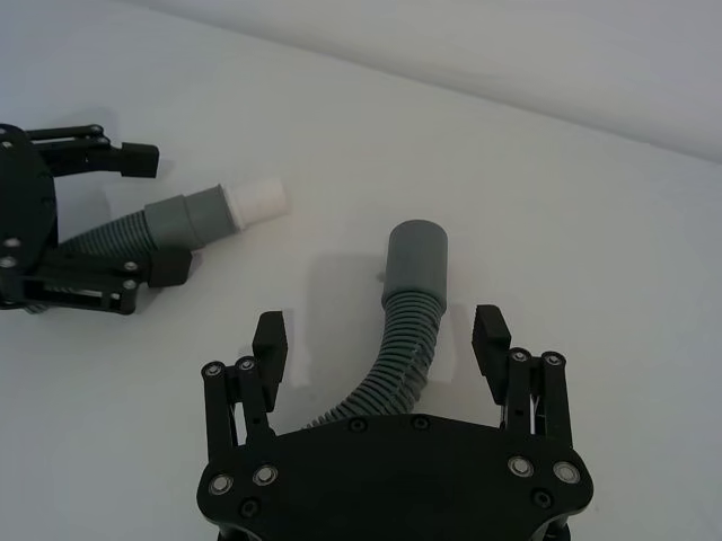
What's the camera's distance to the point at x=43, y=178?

6.7 inches

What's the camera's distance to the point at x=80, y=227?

8.7 inches

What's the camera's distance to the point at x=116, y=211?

8.9 inches

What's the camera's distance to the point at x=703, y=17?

9.2 inches

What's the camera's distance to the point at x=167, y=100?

11.0 inches

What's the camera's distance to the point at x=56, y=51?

12.4 inches

